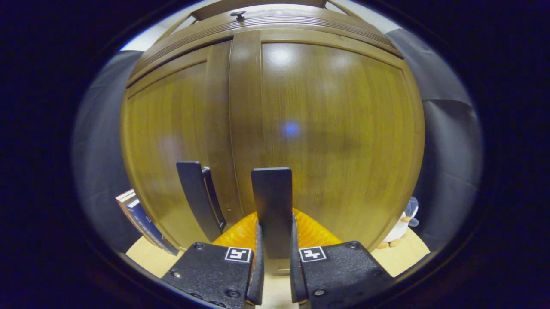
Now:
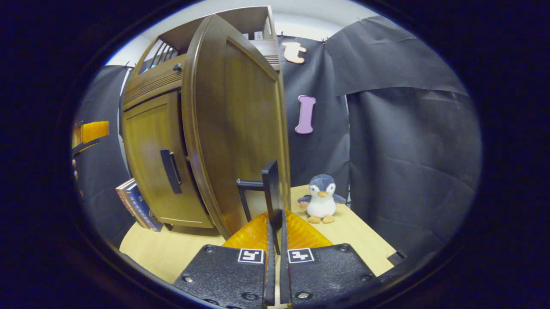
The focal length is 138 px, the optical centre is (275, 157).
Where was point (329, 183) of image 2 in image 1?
[415, 207]
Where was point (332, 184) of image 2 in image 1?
[416, 208]
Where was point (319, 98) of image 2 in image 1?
hidden
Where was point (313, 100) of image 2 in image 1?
hidden
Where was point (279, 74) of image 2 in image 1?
[403, 59]
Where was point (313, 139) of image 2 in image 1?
hidden
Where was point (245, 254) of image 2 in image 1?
on the gripper
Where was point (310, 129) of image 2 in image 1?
hidden
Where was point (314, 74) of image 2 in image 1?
hidden
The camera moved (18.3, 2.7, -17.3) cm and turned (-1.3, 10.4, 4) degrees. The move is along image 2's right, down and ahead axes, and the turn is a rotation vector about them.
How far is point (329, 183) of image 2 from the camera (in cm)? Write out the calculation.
Same point in image 1: (415, 207)
Lens distortion: too large to triangulate
Depth by eye: about 46.2 cm
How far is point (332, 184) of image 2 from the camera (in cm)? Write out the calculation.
Same point in image 1: (416, 208)
Lens distortion: too large to triangulate
Depth by eye: about 46.3 cm
